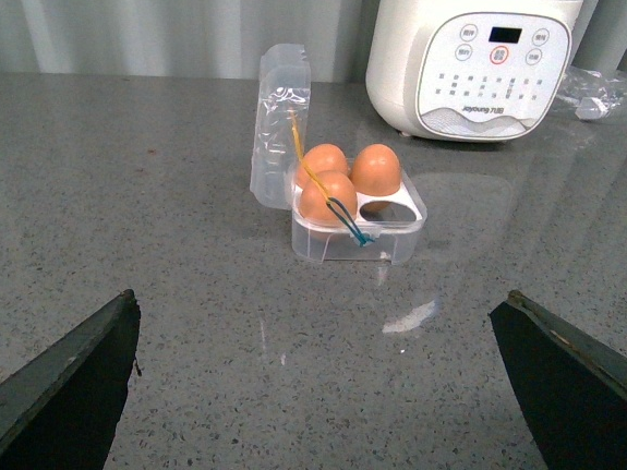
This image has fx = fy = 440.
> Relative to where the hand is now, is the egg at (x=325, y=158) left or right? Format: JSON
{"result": "right"}
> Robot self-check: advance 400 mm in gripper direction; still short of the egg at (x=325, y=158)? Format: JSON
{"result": false}
